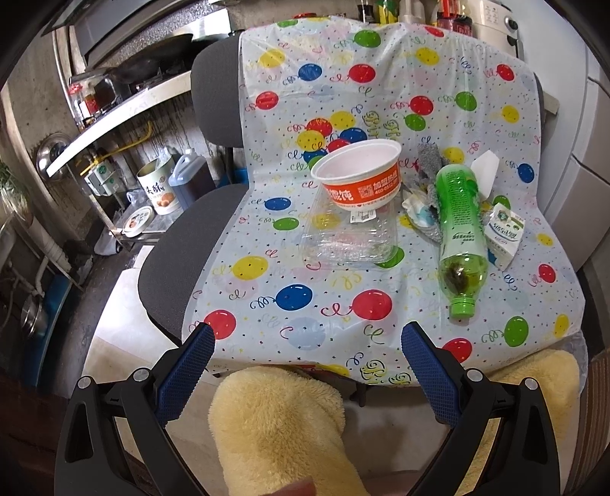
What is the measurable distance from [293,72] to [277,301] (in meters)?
0.410

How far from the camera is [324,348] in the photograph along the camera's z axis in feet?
0.836

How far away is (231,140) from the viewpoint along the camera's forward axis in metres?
0.444

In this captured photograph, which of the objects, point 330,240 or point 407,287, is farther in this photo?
point 330,240

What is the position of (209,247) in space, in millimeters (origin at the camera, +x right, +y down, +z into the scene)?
(-167, -23, 375)

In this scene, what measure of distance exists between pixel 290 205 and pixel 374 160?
0.175 m

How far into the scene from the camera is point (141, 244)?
3.753 ft

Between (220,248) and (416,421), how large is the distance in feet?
2.294

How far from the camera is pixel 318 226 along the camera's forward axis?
0.372 m

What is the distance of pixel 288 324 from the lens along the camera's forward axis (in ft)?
0.890

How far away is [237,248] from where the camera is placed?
1.199ft

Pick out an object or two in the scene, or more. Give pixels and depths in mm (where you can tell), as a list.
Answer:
- clear plastic container (347,240)
- balloon-print plastic sheet (342,297): 280 mm
- green bottle (459,225): 244 mm

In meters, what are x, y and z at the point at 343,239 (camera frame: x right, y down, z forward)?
(0.053, -0.031, 0.341)

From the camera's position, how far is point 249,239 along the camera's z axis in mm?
377

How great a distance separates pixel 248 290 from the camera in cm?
31.0

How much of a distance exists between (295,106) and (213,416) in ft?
1.684

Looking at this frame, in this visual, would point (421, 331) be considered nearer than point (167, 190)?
Yes
